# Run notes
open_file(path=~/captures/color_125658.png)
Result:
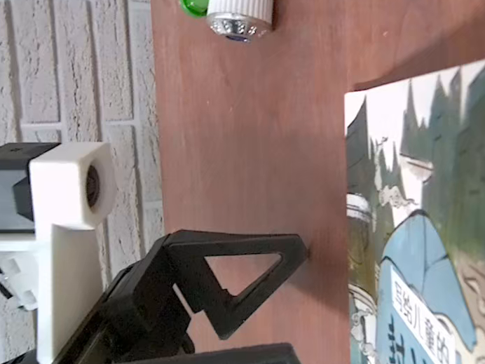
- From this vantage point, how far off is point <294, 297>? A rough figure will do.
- About 0.30m from the camera.
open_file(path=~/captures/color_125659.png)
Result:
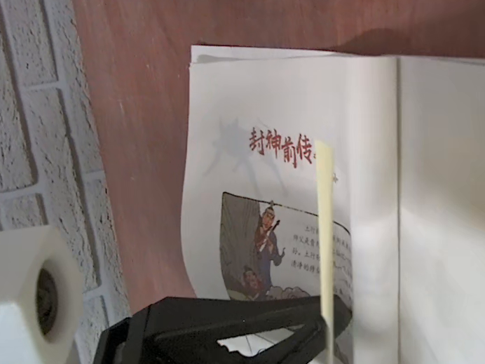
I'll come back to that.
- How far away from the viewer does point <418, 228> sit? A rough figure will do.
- 0.14m or so.
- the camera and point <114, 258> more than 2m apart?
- Nope.
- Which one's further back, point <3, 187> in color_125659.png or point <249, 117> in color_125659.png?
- Point <3, 187> in color_125659.png is farther.
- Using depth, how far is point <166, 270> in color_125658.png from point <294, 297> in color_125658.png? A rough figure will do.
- Close to 0.08m.
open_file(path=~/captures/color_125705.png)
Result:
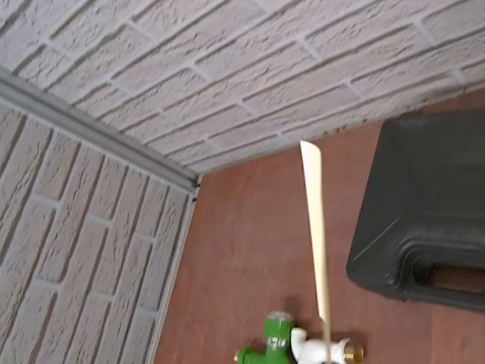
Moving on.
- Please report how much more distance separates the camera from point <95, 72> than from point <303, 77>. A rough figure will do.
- It's 0.13m farther away.
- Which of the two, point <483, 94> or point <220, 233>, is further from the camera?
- Point <220, 233>, it's more distant.
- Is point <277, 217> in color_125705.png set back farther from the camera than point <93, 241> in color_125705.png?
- Nope.
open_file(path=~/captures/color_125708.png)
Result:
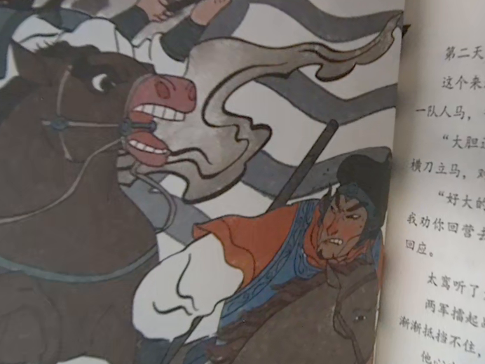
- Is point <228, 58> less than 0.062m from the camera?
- Nope.
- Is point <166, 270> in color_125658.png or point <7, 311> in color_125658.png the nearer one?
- That would be point <166, 270> in color_125658.png.
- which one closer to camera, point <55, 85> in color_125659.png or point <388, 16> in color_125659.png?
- Going with point <388, 16> in color_125659.png.
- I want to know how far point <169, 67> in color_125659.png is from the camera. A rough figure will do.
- The depth is 0.32m.
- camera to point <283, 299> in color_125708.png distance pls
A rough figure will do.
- It's roughly 0.15m from the lens.
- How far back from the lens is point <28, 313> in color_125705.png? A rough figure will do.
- Somewhere near 0.83m.
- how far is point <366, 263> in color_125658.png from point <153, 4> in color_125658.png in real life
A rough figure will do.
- 0.51m or so.
